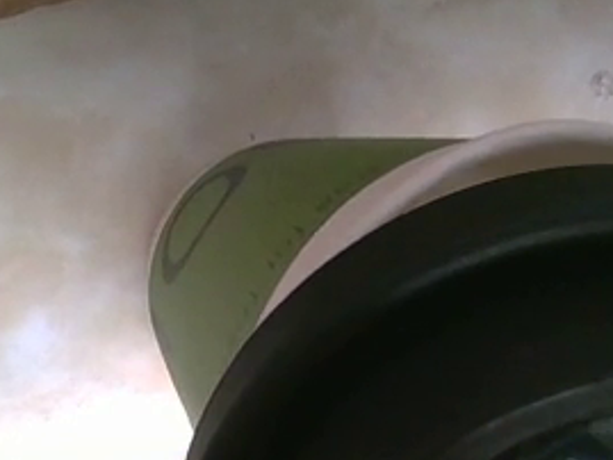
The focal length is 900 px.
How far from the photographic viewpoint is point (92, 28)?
0.630 ft

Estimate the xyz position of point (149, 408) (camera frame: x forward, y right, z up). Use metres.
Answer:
(0.213, -0.038, -0.043)

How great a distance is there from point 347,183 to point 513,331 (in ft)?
0.16

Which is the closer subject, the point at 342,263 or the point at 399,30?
the point at 342,263

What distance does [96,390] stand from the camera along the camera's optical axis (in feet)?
0.68

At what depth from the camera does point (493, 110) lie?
23.3cm

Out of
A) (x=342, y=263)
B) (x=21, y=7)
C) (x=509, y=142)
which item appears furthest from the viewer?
(x=21, y=7)

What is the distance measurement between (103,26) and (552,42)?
0.375 ft

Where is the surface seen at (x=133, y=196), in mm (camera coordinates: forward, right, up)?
(202, -38, 7)

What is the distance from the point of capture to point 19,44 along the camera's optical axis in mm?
187

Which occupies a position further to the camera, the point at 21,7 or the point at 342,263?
the point at 21,7

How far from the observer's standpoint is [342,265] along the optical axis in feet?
0.28

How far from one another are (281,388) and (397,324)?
0.01m

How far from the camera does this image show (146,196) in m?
0.20

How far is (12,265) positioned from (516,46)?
134mm

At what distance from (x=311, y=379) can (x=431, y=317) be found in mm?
13

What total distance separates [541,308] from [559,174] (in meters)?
0.01

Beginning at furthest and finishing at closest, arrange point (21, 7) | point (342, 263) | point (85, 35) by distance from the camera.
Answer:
point (85, 35) → point (21, 7) → point (342, 263)

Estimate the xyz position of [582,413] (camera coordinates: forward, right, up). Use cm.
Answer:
(7.3, 2.3, -1.5)

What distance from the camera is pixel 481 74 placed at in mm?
230

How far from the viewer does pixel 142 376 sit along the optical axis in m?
0.21

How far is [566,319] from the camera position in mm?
79
